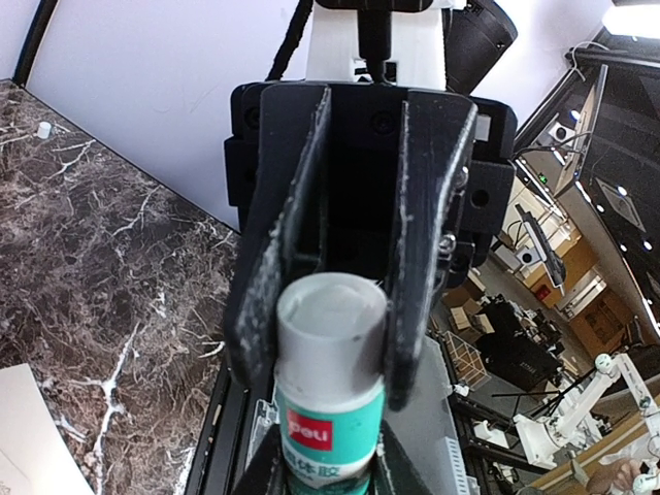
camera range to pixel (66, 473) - 20.8 cm
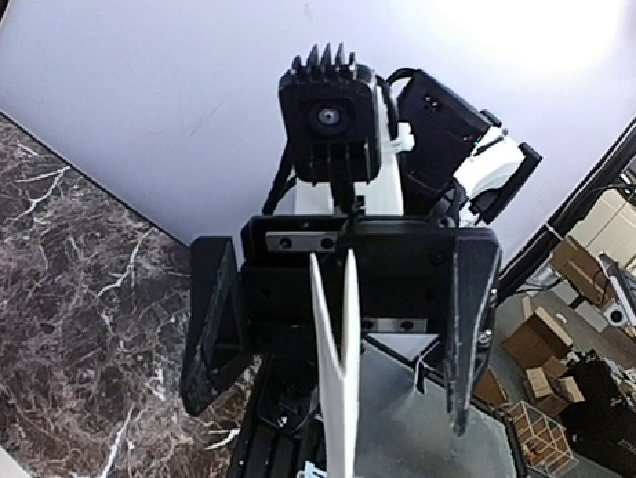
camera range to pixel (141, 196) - 76.9 cm
